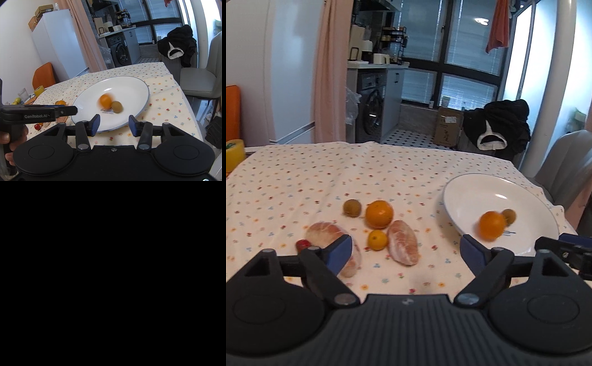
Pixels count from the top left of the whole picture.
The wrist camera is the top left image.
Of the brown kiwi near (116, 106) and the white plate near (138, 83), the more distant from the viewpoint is the white plate.
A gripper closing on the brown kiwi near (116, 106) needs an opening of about 2.4 cm.
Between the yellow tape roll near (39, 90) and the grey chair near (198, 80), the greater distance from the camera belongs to the grey chair.
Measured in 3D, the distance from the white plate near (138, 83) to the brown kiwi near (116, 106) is 9.1 cm.
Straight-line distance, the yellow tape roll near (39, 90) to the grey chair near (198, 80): 123.6 cm.
